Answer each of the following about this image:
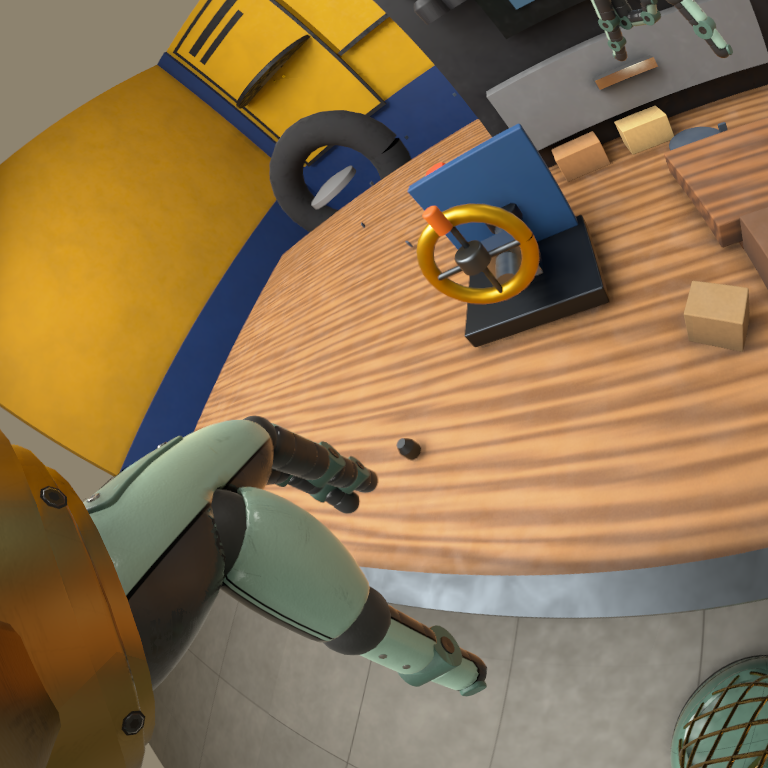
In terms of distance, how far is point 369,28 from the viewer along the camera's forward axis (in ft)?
7.447

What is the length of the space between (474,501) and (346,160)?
12.758 ft

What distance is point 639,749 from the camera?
575 mm

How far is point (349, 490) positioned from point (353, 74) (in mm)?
3668

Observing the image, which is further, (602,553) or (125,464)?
(125,464)

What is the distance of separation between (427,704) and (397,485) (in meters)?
1.122

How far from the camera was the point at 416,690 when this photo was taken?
1.137 m

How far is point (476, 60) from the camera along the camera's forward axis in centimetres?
56.9

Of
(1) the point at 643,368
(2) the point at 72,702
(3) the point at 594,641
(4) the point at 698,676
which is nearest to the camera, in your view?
(2) the point at 72,702

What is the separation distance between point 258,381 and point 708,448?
1.141m

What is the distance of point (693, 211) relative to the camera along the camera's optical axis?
417 mm

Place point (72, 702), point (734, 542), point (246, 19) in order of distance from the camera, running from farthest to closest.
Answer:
point (246, 19), point (734, 542), point (72, 702)

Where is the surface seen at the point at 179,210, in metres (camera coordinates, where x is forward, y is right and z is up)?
(2.678, -1.643, 1.394)

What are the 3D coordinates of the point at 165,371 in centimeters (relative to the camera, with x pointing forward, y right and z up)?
(238.5, -146.9, 8.4)

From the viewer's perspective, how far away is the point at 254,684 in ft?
5.351

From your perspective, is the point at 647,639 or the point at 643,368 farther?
the point at 647,639

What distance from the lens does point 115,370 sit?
6.940 feet

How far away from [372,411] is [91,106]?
3691 millimetres

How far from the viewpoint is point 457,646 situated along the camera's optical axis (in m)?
0.095

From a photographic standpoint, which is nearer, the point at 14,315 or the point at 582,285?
the point at 582,285

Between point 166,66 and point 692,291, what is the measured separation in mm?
4622

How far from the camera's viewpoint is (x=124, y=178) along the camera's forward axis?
2326 millimetres

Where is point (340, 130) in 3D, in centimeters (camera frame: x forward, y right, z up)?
(150.9, -19.4, 113.0)
